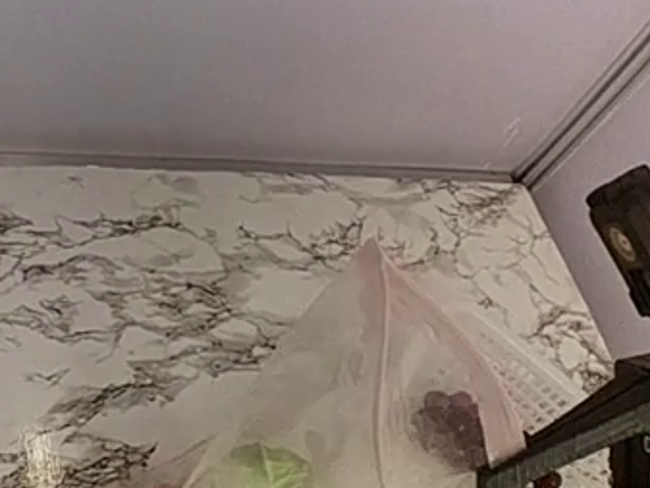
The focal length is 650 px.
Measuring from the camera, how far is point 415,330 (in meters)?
0.24

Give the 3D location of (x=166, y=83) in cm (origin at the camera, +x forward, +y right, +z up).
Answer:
(58.3, -14.7, 14.9)

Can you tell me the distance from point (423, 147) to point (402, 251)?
6.11 inches

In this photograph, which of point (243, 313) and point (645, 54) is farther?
point (645, 54)

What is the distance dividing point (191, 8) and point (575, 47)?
18.69 inches

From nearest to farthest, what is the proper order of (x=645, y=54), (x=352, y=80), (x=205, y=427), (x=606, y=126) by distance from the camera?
(x=205, y=427)
(x=352, y=80)
(x=645, y=54)
(x=606, y=126)

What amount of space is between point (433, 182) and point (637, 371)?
0.60 m

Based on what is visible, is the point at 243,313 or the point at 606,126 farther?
the point at 606,126

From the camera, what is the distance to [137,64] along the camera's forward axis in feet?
1.81

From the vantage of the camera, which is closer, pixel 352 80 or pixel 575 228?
pixel 352 80

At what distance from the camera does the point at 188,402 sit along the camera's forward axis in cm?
51.3

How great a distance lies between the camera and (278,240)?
2.144ft

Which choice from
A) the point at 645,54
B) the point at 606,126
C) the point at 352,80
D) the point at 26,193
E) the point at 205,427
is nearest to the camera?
the point at 205,427

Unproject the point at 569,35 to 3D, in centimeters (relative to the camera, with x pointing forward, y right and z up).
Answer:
(71.1, 29.5, 24.2)

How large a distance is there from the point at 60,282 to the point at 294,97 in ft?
0.98

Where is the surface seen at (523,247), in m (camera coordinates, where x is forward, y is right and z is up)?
(0.833, 0.262, -0.007)

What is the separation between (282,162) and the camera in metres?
0.72

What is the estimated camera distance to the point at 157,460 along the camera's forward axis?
0.47m

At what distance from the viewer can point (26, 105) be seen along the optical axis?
1.776 feet

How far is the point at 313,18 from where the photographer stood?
57.4 cm

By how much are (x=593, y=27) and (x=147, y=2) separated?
522 mm

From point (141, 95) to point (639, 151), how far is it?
63.1 centimetres

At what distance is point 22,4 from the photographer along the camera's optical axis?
456 millimetres
